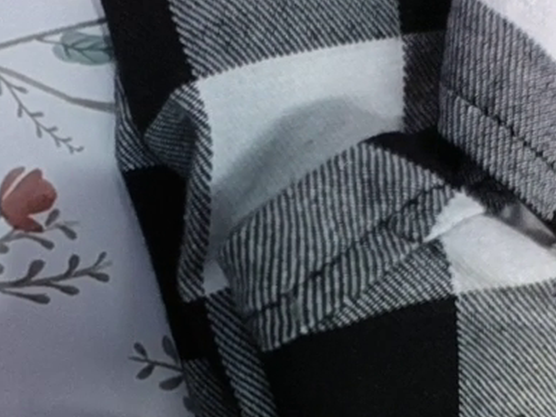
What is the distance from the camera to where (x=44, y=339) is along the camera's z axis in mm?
84

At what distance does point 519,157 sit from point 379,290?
1.17 inches

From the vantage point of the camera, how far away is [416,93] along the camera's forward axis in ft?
0.264

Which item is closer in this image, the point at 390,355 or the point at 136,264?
the point at 390,355

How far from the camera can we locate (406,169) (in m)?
0.071

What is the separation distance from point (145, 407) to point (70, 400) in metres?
0.015

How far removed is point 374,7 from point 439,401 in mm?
66

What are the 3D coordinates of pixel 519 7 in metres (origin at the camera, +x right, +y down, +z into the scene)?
(0.037, -0.032, 0.066)

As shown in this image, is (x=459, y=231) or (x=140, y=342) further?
(x=140, y=342)

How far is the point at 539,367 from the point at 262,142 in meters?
0.060

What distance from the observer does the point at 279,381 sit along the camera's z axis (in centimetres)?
7.0

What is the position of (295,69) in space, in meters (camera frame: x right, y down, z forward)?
(0.003, -0.022, 0.076)

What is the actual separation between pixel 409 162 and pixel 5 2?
0.274 feet

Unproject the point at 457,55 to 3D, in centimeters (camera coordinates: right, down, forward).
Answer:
(2.8, -2.5, 7.2)

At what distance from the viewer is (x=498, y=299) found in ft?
0.227

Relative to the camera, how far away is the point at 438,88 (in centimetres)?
8.1

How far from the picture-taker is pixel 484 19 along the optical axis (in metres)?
0.069

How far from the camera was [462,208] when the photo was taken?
69mm

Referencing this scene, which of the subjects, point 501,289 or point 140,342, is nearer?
point 501,289

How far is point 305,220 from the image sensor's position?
0.070m
